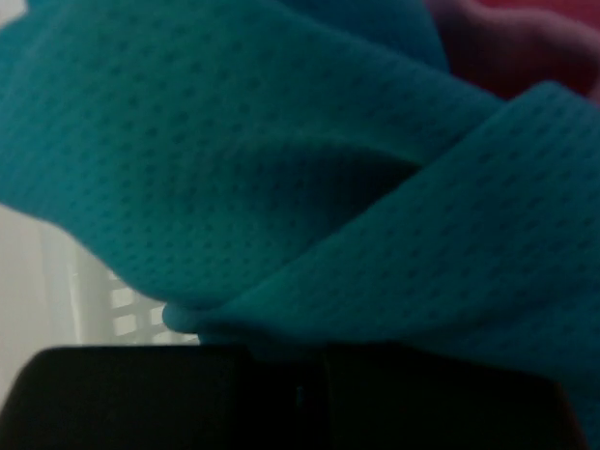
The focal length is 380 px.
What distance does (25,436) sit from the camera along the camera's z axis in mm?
31

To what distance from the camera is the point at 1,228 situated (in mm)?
314

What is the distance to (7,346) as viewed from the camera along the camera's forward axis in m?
0.316

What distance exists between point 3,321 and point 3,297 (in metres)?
0.020

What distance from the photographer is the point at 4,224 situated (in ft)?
1.026

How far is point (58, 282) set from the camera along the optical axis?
12.7 cm

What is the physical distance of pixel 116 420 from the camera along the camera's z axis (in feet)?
0.105

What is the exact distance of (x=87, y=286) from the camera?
0.426ft

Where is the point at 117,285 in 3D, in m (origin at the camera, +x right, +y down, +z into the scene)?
(-0.066, 0.022, 0.137)

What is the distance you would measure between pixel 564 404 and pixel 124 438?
0.036 m

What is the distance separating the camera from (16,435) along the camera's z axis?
32 mm

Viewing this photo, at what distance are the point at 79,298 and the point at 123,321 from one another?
1.7cm

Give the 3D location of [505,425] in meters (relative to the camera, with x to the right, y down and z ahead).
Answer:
(0.016, 0.016, 0.029)

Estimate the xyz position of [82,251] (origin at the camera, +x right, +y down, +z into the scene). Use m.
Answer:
(-0.075, 0.009, 0.130)

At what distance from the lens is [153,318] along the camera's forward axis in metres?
0.147
